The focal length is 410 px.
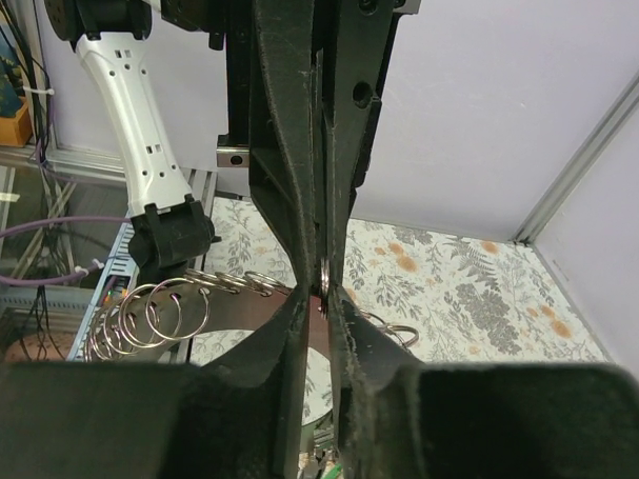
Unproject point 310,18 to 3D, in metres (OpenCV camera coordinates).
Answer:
(-0.003, -0.078, 0.145)

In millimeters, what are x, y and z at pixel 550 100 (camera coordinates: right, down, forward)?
(434, -262, 766)

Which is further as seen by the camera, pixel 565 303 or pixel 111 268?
pixel 565 303

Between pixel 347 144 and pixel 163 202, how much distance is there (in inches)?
14.28

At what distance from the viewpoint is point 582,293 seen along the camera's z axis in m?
0.826

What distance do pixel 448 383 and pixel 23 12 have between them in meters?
0.777

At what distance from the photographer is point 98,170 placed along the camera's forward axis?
724 millimetres

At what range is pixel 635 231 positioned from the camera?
73.4cm

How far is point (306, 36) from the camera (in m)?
0.147

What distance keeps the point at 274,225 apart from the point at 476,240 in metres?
0.782

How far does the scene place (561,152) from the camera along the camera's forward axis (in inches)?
33.30

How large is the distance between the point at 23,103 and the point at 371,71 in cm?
80.3

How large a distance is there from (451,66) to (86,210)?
65.5 cm

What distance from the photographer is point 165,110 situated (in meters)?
0.719

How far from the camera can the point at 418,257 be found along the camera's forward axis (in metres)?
0.786

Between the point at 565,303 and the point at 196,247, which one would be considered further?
the point at 565,303

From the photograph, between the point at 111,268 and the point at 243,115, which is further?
the point at 111,268

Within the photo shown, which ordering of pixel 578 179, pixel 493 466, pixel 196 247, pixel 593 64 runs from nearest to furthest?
pixel 493 466
pixel 196 247
pixel 593 64
pixel 578 179

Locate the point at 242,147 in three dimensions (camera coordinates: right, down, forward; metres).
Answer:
(-0.039, -0.046, 0.207)

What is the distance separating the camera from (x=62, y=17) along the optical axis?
0.418 metres

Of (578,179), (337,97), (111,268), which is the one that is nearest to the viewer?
(337,97)

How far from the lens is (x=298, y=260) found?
0.165 metres

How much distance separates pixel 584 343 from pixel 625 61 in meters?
0.512
